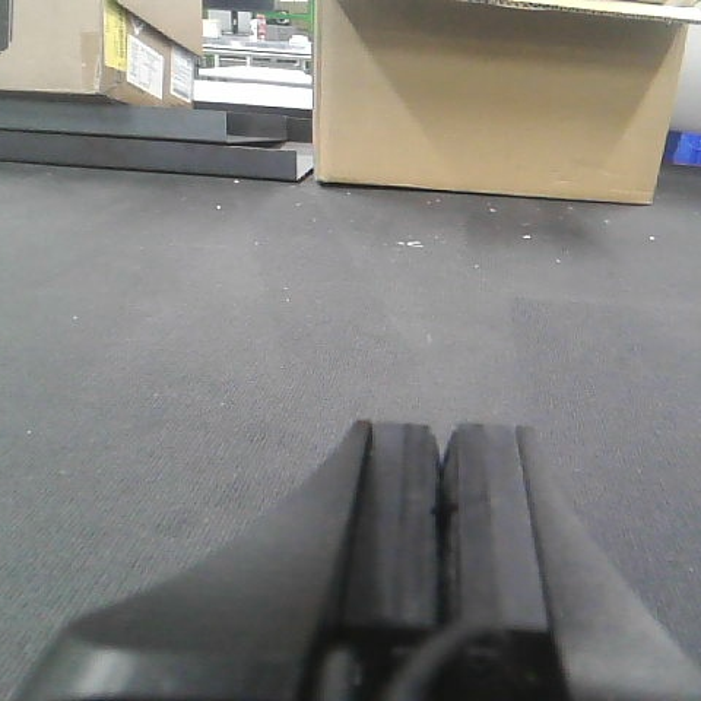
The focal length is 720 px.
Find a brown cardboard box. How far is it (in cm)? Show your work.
Position in the image: (542, 98)
Opposite edges: (317, 80), (672, 105)
Apparent size = √((672 − 317)² + (105 − 80)²) = 356 px
Real size ≈ 43.2 cm
Distance from the camera = focal length × real size / apparent size = 720 × 43.2 / 356 = 87.4 cm
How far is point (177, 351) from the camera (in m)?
0.465
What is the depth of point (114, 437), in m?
0.368
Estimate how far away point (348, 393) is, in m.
0.427
